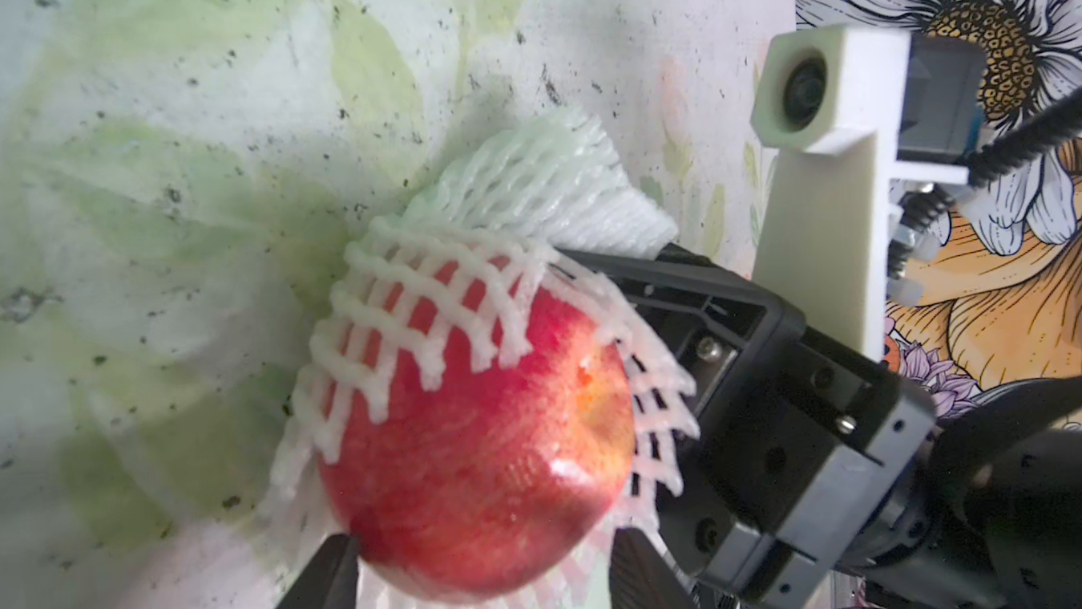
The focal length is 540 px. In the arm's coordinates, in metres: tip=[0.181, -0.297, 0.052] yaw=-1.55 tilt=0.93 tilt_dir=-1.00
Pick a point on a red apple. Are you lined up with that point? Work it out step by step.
Red apple: at (470, 444)
Going straight down, the gripper lands at: (491, 563)
Error right in the picture ≈ -0.004 m
Error up in the picture ≈ 0.021 m
Picture right, in the arm's axes = (cos(yaw), sin(yaw)) = (cos(-1.55), sin(-1.55)) = (0.021, -1.000)
Picture up, in the arm's axes = (-sin(yaw), cos(yaw)) = (1.000, 0.021)
Move = error right * picture right + error up * picture up = -0.004 * (0.021, -1.000) + 0.021 * (1.000, 0.021) = (0.021, 0.004) m
Goal = tip + move = (0.181, -0.297) + (0.021, 0.004) = (0.202, -0.293) m
Length of the move = sqrt(0.021^2 + 0.004^2) = 0.021 m
Lined up (within 0.02 m)? 0.021 >= 0.02, so no
